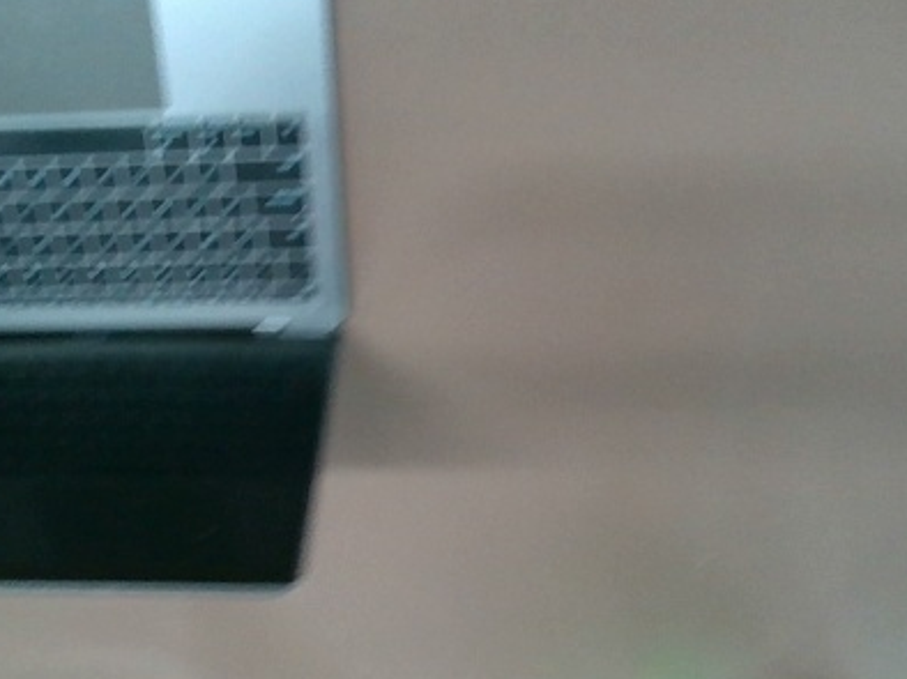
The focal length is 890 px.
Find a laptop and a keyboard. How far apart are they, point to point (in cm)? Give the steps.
Laptop: pixel (61, 125), depth ≈ 46.1 cm
Keyboard: pixel (157, 215), depth ≈ 48.1 cm
Difference in the image plane ≈ 6.3 cm
Depth difference = 48.1 - 46.1 = 2.0 cm
Distance = √(difference in the image plane² + depth difference²) = √(6.3² + 2.0²) = 6.6 cm
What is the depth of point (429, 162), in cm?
47.0
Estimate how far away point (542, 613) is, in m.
0.60
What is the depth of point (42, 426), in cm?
44.0
